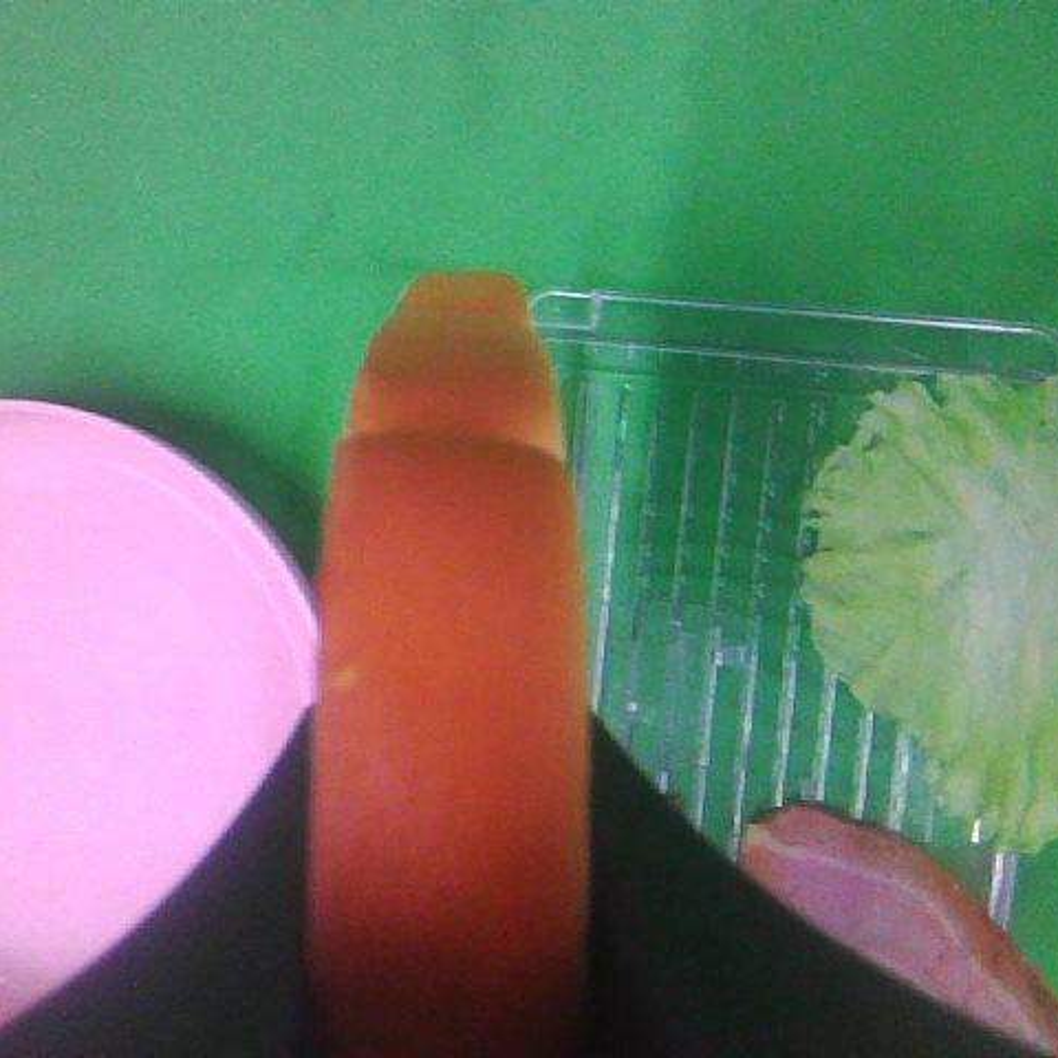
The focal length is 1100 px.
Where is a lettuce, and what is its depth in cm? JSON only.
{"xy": [964, 567], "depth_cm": 28.1}
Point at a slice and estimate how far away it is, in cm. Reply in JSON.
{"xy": [856, 880], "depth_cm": 31.3}
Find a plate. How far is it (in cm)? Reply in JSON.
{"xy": [25, 651], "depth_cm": 36.5}
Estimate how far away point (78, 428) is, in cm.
33.4
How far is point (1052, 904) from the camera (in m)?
0.311
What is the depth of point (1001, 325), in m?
0.305
